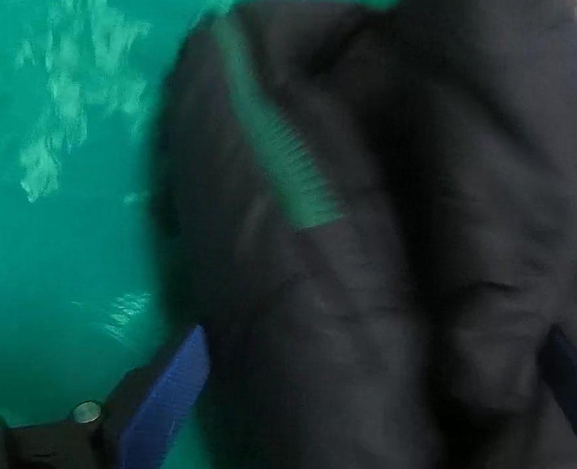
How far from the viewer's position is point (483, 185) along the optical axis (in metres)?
0.109

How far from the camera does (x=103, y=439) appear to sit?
0.068 metres

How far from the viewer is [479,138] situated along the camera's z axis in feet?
0.367

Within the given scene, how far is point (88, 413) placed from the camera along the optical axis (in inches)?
2.89

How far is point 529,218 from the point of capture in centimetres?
10.6

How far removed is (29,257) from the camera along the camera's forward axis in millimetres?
124

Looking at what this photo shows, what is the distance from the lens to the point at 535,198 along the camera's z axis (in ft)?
0.347

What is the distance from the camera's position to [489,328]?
10.0cm
